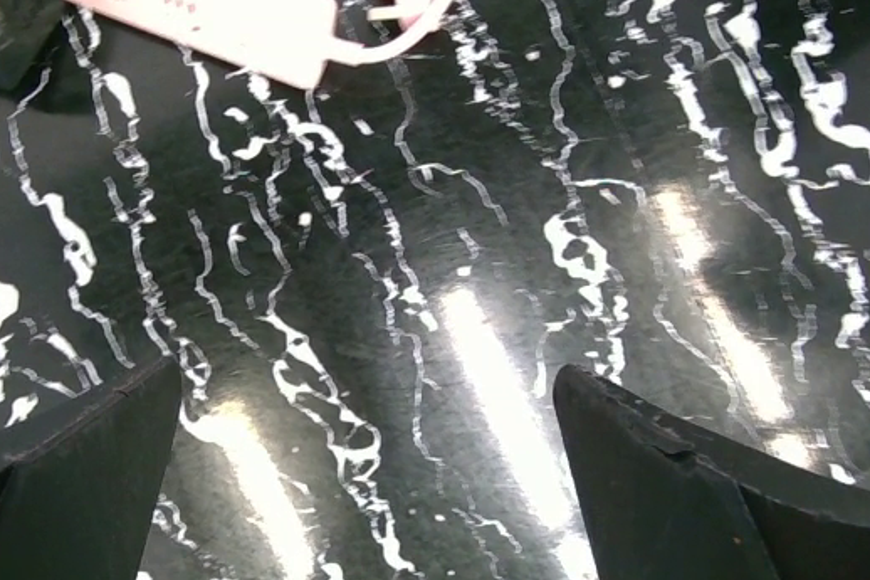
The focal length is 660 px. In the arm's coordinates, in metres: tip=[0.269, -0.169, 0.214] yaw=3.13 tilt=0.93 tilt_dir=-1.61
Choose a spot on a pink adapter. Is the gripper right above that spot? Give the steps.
Pink adapter: at (261, 21)
Going straight down, the gripper lands at: (356, 357)
Gap right in the picture: about -0.050 m
Gap up in the picture: about 0.163 m
Picture right, in the arm's axes = (cos(yaw), sin(yaw)) = (cos(3.13), sin(3.13)) = (-1.000, 0.012)
Picture up, in the arm's axes = (-sin(yaw), cos(yaw)) = (-0.012, -1.000)
Move = gap right * picture right + gap up * picture up = -0.050 * (-1.000, 0.012) + 0.163 * (-0.012, -1.000) = (0.048, -0.164) m
Target = tip + move = (0.269, -0.169) + (0.048, -0.164) = (0.317, -0.333) m
Distance to move = sqrt(0.048^2 + (-0.164)^2) = 0.171 m
Lined up (within 0.02 m)? 0.171 >= 0.02, so no
